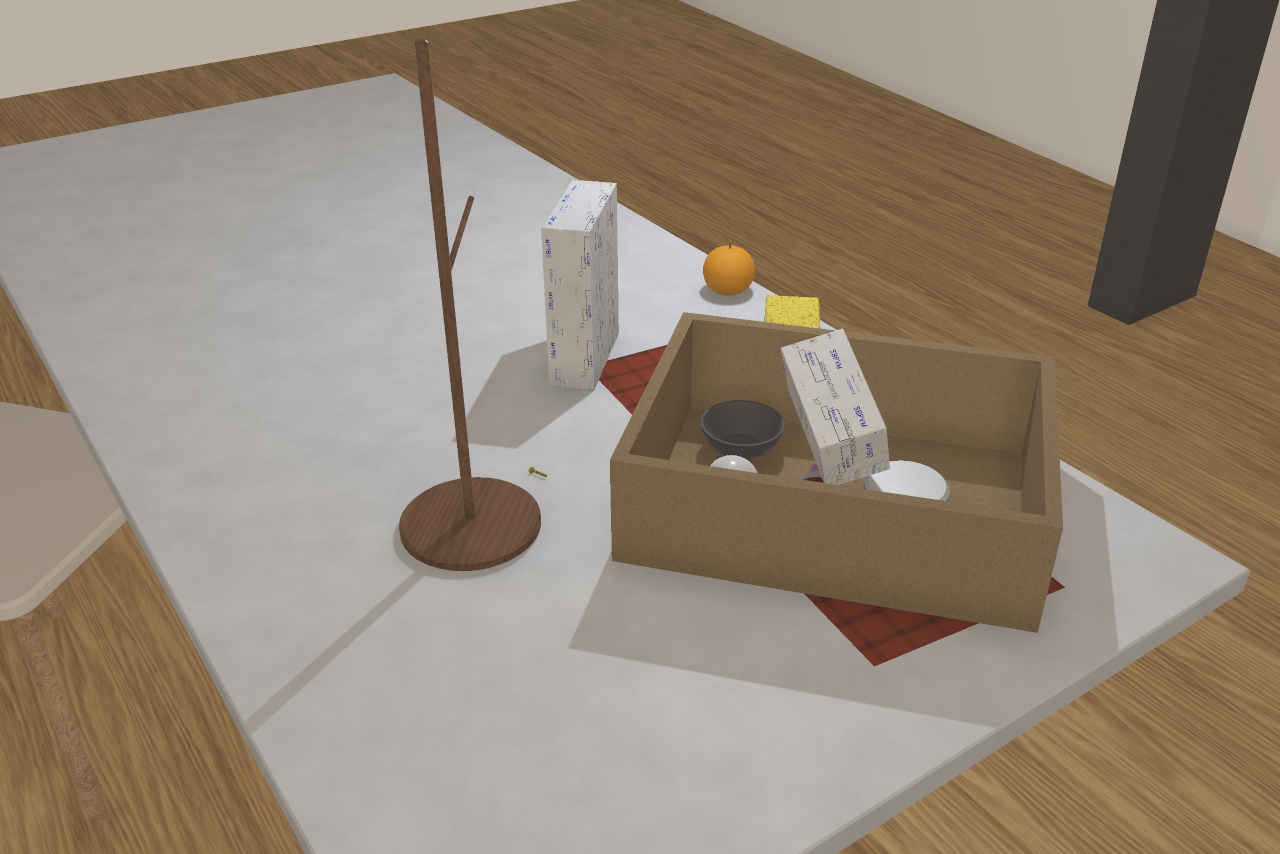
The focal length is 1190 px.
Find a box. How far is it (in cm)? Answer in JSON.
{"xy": [836, 408], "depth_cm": 114.0}
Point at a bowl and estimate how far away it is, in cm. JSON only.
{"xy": [742, 428], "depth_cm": 134.0}
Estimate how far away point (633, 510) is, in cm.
112.3
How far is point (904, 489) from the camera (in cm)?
119.2
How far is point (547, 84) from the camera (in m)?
4.918
